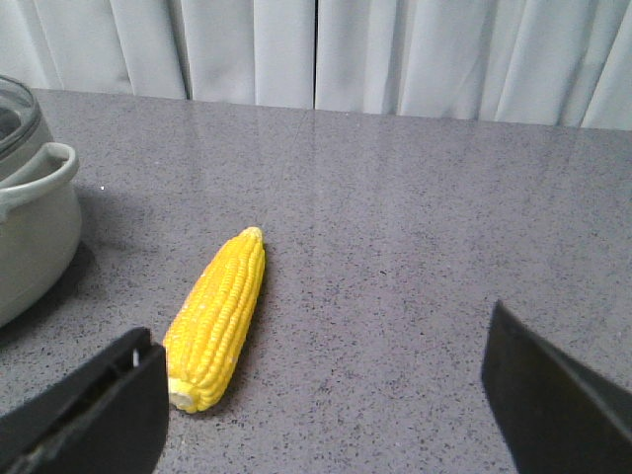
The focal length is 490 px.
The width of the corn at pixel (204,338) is 1.9in.
